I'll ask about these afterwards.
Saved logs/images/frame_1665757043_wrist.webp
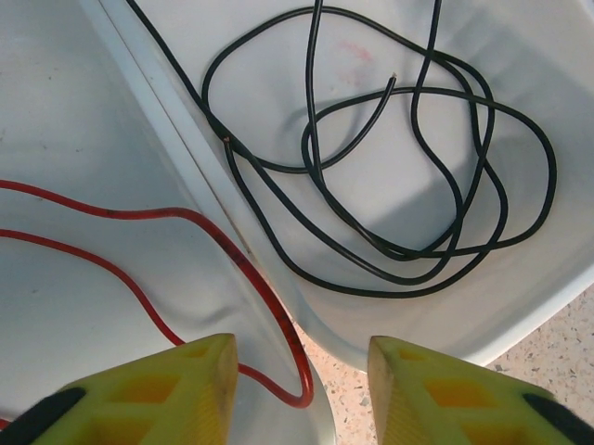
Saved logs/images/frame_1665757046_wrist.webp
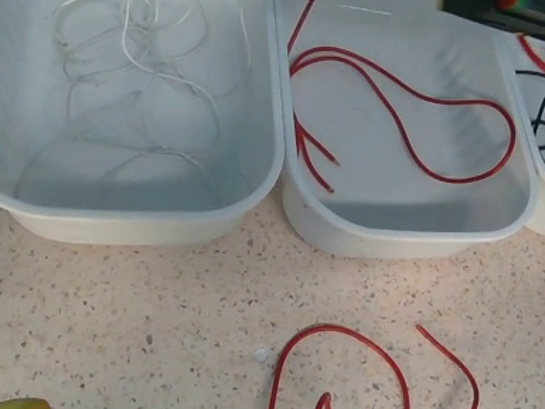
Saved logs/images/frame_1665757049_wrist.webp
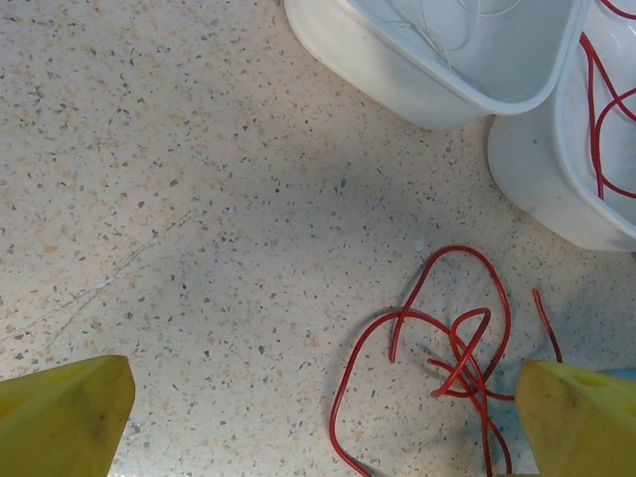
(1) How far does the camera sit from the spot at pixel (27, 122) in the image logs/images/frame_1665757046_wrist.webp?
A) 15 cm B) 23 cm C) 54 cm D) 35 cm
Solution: D
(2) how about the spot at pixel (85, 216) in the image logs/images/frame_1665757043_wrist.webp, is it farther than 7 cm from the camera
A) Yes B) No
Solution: A
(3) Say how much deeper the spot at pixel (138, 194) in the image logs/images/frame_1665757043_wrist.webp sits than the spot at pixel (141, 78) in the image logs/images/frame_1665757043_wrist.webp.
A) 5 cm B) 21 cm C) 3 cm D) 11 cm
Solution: A
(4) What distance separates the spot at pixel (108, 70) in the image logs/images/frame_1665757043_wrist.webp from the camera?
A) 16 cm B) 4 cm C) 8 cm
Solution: A
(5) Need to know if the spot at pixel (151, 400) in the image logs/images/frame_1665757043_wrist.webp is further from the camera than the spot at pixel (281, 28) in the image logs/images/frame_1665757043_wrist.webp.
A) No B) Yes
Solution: A
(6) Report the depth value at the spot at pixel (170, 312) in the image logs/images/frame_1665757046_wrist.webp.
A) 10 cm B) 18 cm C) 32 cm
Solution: C
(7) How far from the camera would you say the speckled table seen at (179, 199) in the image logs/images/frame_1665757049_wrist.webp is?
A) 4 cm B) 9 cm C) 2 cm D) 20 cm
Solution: D
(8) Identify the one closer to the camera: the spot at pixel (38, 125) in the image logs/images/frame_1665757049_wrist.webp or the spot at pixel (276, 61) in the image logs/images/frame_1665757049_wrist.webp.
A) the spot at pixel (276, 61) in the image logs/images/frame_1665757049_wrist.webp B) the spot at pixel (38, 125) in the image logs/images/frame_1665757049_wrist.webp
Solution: B
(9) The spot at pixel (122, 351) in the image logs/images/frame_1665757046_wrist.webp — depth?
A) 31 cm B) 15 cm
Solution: A
